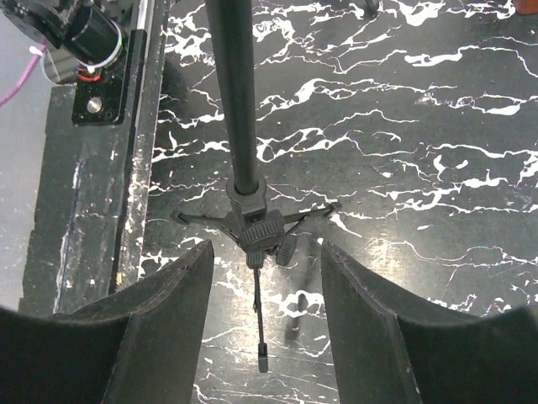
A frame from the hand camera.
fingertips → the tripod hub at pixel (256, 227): 0.01 m.
